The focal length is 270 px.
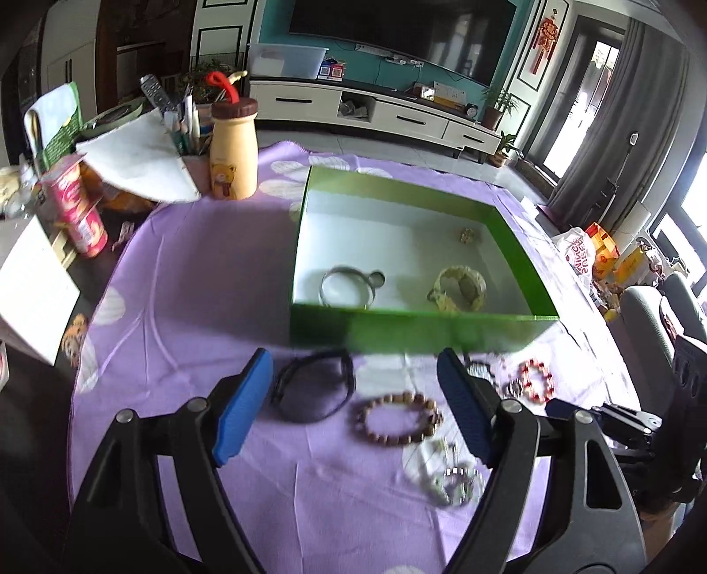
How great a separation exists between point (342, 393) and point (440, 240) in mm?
268

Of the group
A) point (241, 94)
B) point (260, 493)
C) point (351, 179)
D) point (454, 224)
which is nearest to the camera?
point (260, 493)

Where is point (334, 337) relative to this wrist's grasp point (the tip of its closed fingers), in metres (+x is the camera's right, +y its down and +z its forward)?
(-0.015, 0.011, 0.084)

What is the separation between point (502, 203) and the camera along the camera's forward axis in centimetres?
56.8

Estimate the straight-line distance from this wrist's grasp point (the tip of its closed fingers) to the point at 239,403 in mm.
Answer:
65

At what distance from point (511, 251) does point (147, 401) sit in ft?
1.443

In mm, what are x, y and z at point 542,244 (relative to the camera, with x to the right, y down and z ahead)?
(414, -78, 489)

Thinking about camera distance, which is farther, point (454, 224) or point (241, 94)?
point (241, 94)

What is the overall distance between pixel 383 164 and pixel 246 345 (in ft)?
1.485

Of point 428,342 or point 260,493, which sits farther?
point 428,342

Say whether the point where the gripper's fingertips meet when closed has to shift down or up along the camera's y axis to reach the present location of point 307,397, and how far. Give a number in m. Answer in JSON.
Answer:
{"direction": "down", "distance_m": 0.061}

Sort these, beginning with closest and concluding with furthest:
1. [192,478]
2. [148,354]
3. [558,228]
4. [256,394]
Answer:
1. [192,478]
2. [256,394]
3. [148,354]
4. [558,228]

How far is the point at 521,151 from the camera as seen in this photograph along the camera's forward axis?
7.572ft

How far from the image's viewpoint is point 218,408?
72 mm

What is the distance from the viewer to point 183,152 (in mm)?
294

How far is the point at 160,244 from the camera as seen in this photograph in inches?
10.44

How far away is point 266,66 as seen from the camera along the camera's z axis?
1224mm

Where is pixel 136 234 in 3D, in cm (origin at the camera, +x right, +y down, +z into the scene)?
(-27.4, -5.8, 25.9)

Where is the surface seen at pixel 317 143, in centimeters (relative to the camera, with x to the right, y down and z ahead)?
(-23.1, -87.4, 157.3)

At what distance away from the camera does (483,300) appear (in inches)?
11.14

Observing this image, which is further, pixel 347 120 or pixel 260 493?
pixel 347 120

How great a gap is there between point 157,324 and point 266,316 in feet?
0.366

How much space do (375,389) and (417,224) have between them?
24.9 centimetres

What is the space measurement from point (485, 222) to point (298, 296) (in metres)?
0.301

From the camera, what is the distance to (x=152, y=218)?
0.285 m

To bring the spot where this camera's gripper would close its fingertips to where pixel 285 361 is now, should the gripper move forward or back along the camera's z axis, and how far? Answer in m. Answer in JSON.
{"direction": "forward", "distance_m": 0.090}

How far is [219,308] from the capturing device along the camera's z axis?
23.7 centimetres
